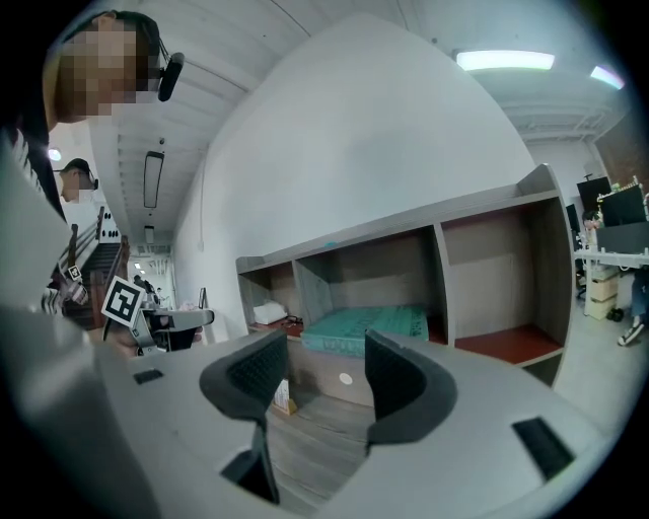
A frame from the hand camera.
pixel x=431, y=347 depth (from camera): 0.068 m
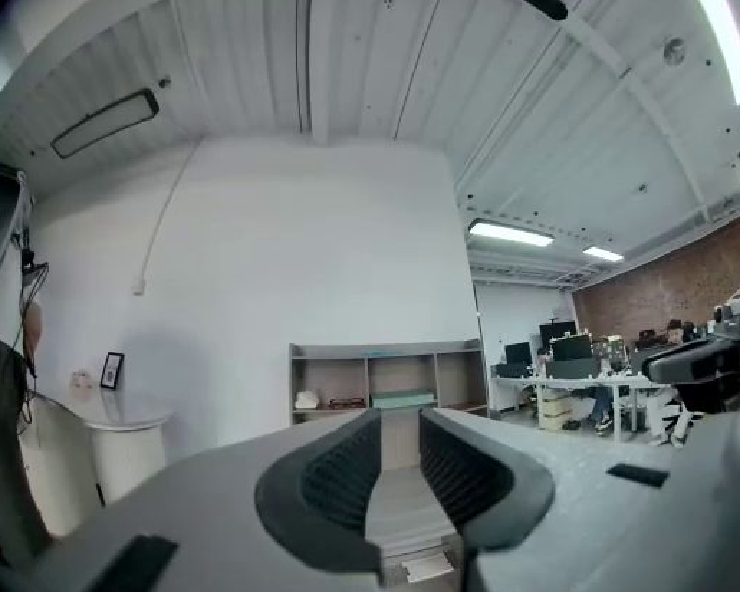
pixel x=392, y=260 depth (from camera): 1.158 m
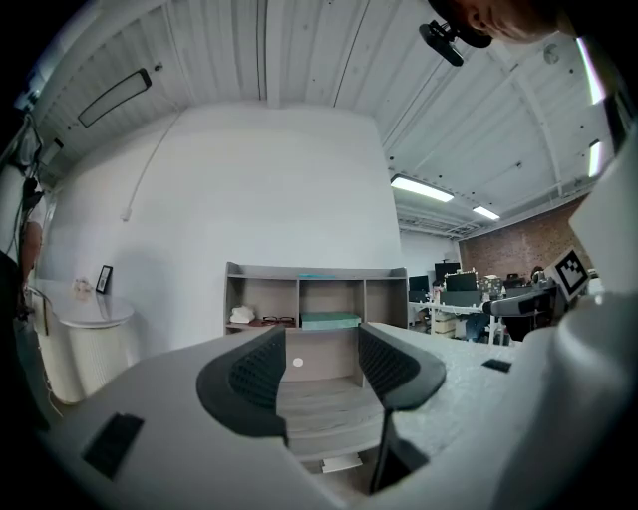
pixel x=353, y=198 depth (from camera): 0.908 m
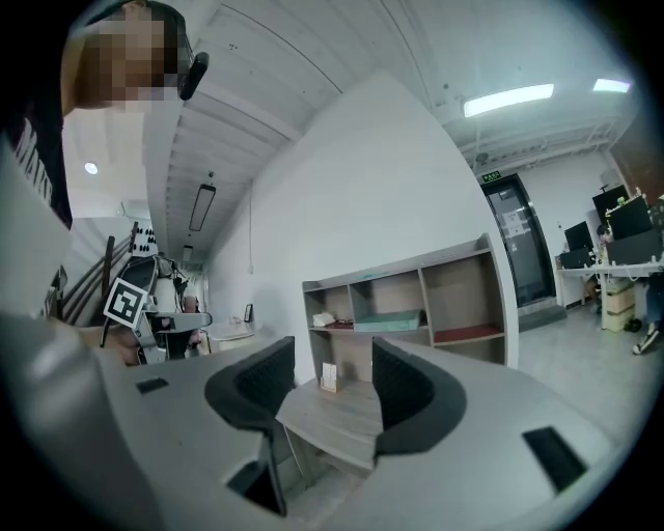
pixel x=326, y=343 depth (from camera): 0.878 m
